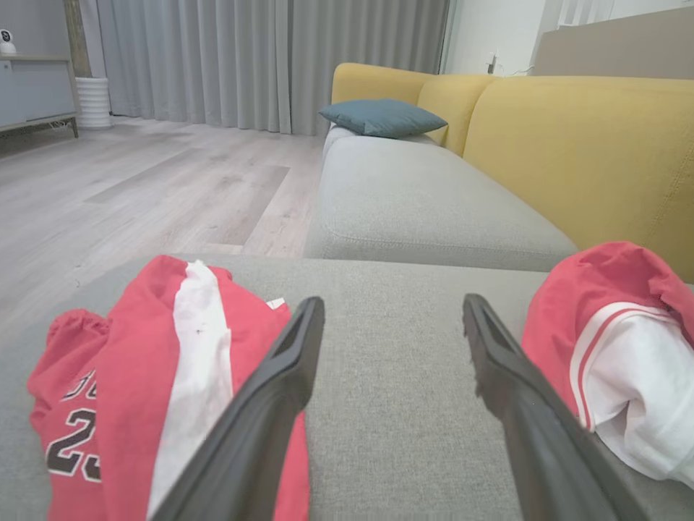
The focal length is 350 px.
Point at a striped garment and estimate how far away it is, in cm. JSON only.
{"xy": [139, 362], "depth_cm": 19.6}
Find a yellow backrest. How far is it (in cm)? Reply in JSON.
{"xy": [637, 159], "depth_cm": 65.2}
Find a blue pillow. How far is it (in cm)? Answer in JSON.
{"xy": [380, 117], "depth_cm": 160.0}
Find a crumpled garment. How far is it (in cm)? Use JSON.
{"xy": [637, 362], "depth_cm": 22.4}
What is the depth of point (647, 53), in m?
1.014
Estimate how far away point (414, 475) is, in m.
0.211
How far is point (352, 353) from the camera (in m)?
0.292
